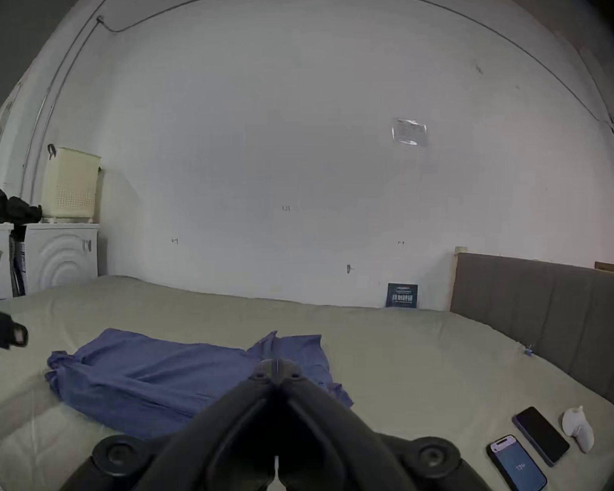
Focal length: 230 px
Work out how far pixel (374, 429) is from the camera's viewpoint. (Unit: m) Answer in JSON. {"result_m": 0.280}
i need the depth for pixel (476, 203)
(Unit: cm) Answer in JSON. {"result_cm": 112.5}
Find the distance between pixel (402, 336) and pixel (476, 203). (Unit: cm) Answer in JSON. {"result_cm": 99.9}
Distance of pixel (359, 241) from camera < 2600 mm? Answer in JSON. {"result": true}
